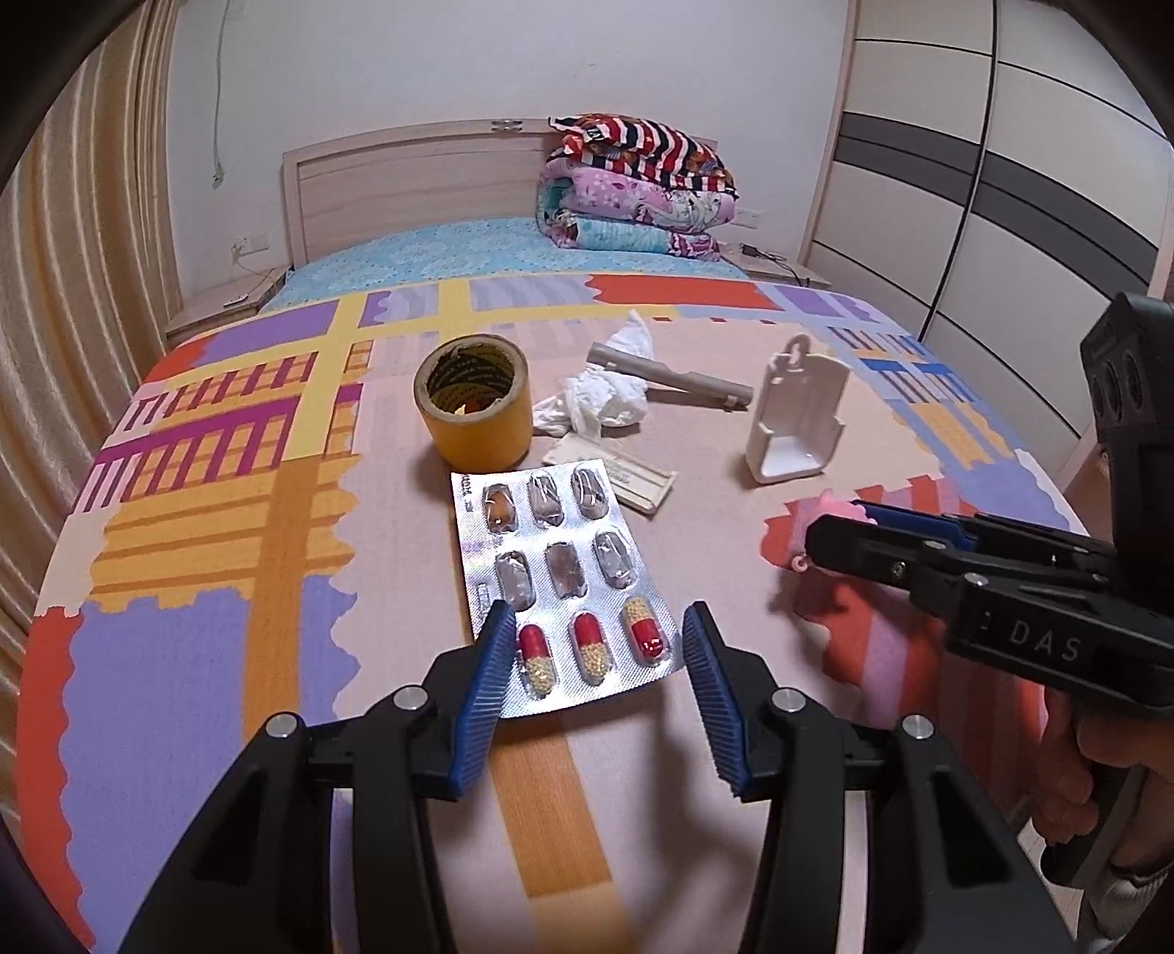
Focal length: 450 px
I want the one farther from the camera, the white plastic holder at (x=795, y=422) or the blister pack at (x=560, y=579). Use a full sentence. Of the two, the white plastic holder at (x=795, y=422) and the blister pack at (x=560, y=579), the farther is the white plastic holder.
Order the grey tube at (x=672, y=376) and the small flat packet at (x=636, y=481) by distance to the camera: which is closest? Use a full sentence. Of the grey tube at (x=672, y=376) and the small flat packet at (x=636, y=481), the shallower in depth is the small flat packet.
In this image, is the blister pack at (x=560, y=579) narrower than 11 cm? Yes
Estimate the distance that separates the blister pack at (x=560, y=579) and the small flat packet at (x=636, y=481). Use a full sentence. In the real scene, the blister pack at (x=560, y=579) and the small flat packet at (x=636, y=481) are separated by 77 mm, point to point.
